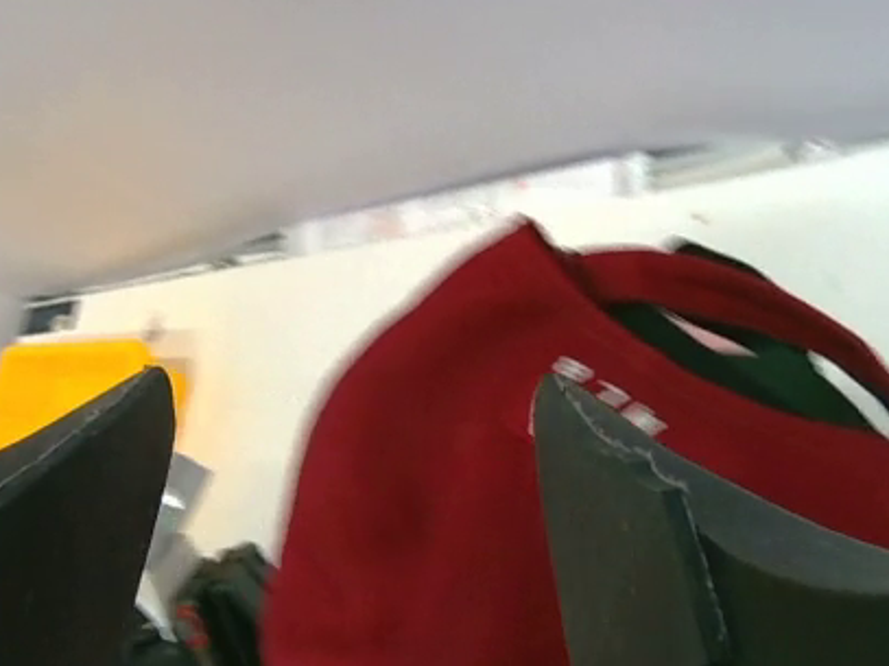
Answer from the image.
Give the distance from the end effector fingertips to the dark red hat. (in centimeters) It's 8 centimetres.
